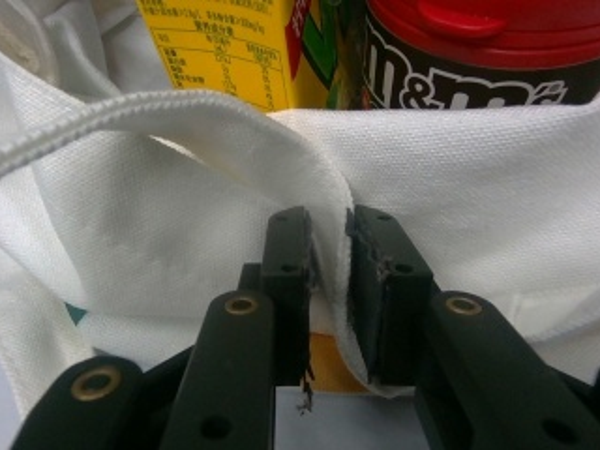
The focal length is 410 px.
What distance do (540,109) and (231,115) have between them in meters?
0.065

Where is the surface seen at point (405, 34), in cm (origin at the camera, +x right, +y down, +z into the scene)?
(2.3, -4.2, 9.0)

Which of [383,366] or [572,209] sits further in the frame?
[572,209]

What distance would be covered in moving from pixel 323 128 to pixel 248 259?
35mm

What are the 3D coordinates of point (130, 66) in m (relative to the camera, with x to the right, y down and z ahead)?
(-0.082, -0.076, 0.193)

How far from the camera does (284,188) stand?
9.0 centimetres

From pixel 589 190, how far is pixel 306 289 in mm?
77

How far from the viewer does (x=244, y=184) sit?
0.089 metres

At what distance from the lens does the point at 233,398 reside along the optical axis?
50mm

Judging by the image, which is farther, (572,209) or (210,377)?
(572,209)

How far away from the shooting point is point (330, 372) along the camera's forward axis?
0.113m

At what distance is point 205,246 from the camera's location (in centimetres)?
10.3

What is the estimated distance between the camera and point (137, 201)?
0.290ft

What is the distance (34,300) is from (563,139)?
155 mm

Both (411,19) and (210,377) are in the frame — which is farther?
(411,19)

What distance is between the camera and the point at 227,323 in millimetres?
63

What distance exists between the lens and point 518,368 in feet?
0.181

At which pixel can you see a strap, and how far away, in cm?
[173,117], 6.7 cm
